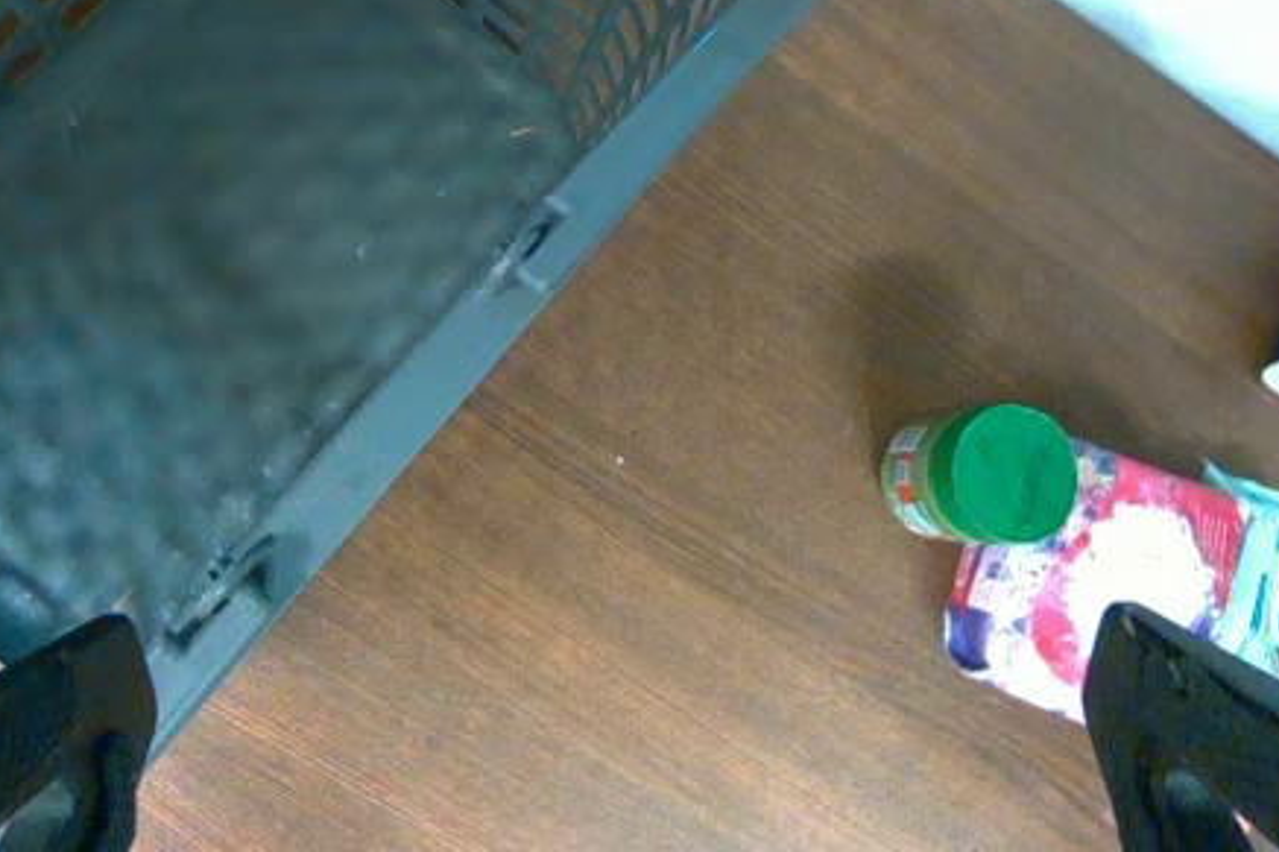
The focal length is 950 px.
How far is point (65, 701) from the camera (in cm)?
8.2
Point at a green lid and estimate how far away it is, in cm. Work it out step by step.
Position in the image: (1005, 469)
Edge pixels: (929, 474), (1075, 474)
Apparent size = 1075 - 929 = 146 px
Physical size ≈ 7.1 cm
Depth = focal length × physical size / apparent size = 950 × 7.1 / 146 = 46.2 cm
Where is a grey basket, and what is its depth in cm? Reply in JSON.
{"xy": [197, 89], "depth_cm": 46.8}
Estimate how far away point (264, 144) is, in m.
0.470
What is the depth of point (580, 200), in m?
0.227
